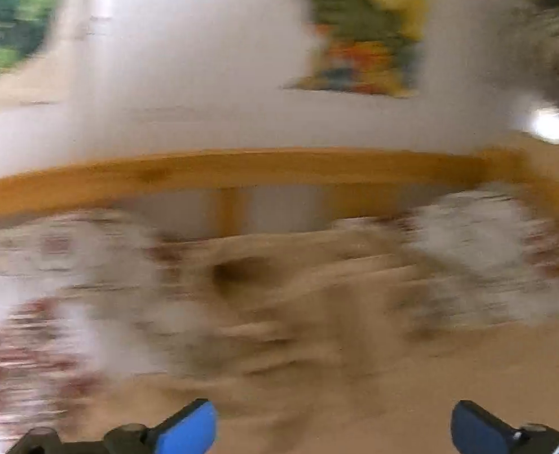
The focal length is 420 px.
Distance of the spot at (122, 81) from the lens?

Around 0.562 m.

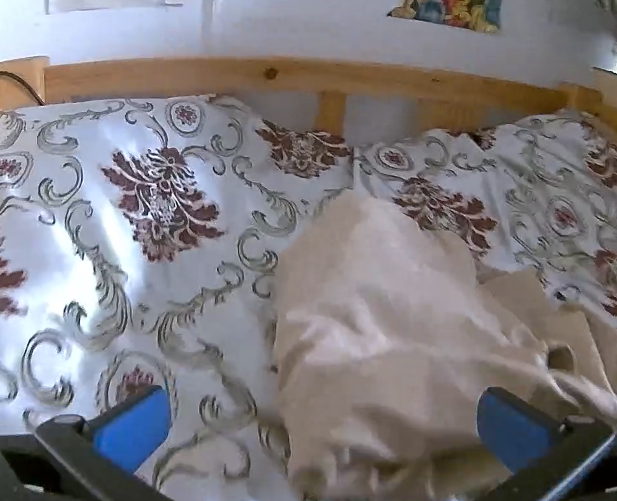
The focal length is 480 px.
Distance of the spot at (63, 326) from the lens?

Around 0.349 m.

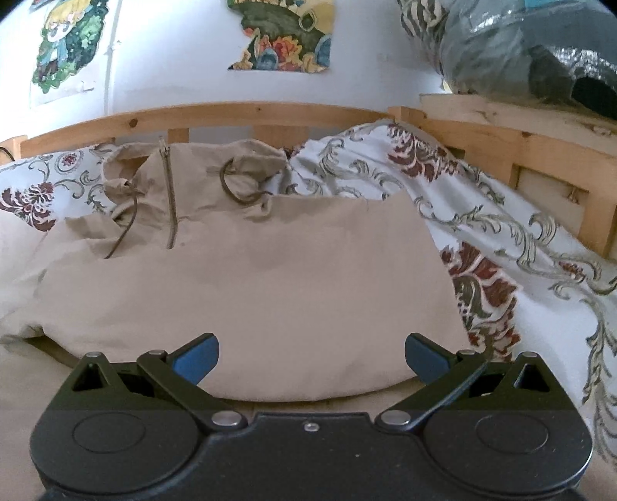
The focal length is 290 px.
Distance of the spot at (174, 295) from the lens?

Around 0.239 m.

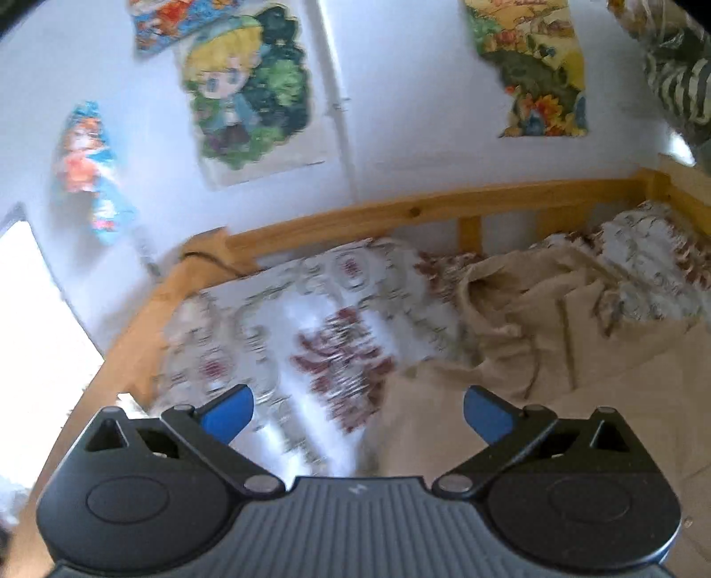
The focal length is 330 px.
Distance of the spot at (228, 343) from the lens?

Around 0.455 m.

